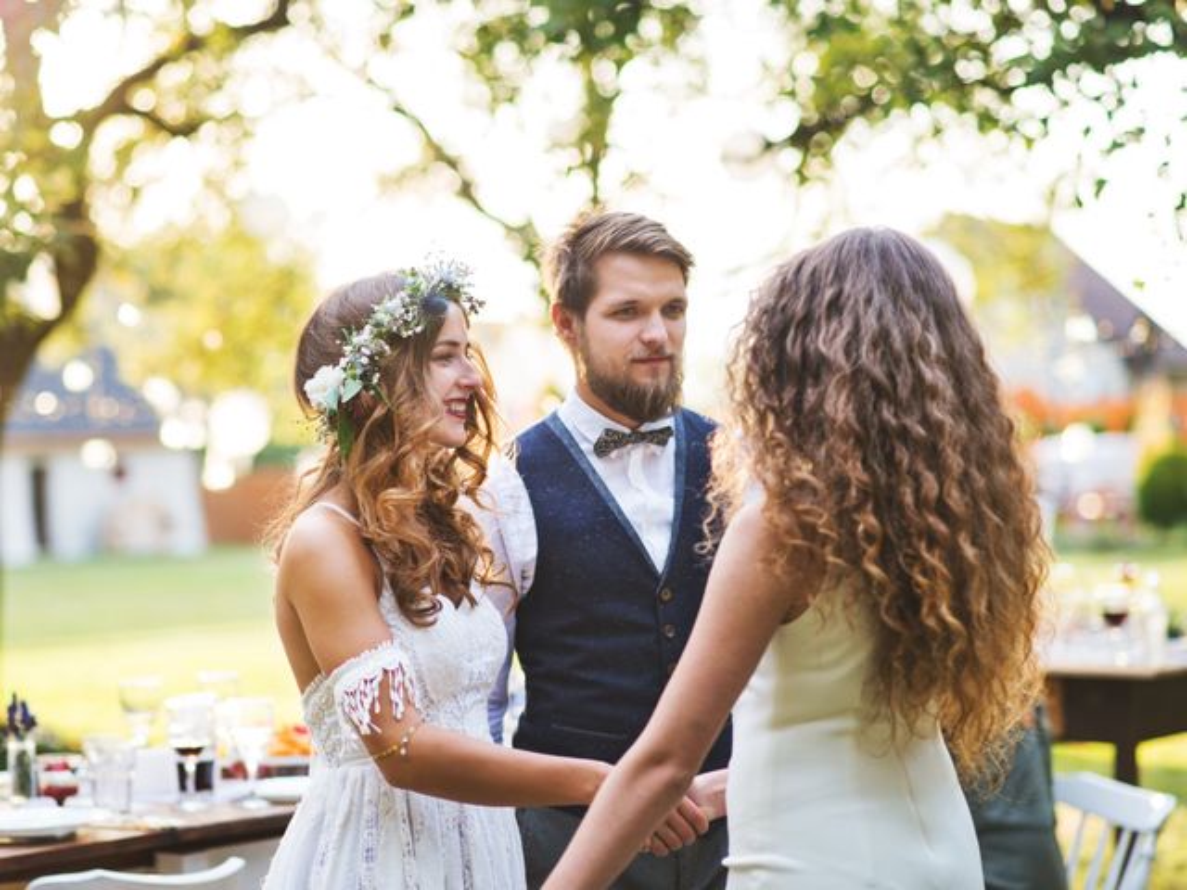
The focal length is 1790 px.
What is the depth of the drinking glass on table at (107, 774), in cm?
429.7
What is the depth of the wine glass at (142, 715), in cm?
456.2
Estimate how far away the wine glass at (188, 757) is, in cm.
442.2
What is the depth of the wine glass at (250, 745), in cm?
448.0
